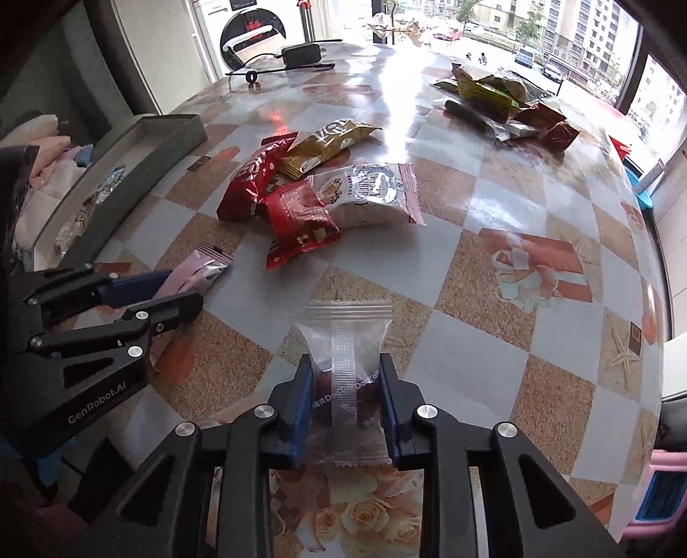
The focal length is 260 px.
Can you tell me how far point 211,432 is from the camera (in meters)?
0.070

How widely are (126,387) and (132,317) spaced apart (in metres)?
0.041

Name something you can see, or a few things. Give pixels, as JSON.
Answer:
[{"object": "clear packet", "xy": [344, 326]}]

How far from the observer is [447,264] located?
0.153 meters

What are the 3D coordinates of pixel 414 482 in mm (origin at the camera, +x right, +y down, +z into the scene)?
(34, 93, 104)

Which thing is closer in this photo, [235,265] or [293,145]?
[235,265]

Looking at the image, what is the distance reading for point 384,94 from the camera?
0.844 ft

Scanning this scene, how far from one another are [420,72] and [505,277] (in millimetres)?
377

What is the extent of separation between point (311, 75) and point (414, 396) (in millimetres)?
445

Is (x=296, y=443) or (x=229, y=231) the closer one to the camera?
(x=296, y=443)

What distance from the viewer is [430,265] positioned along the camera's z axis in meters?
0.153

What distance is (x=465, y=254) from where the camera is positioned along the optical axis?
15.5cm

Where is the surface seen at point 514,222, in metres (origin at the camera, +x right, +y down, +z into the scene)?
(0.124, -0.052, 0.163)

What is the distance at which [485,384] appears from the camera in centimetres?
12.2

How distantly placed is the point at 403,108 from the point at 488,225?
7.01 inches

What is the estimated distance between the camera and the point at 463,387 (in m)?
0.123

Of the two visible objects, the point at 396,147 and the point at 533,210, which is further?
the point at 396,147

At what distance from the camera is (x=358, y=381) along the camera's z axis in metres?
0.108
